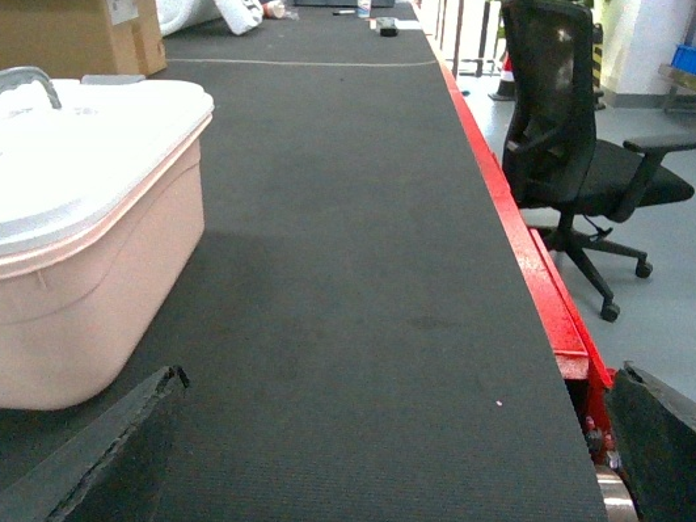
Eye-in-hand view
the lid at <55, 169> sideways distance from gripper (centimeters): left by 19.6
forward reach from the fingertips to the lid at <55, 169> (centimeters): 23.8
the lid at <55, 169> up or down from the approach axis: down
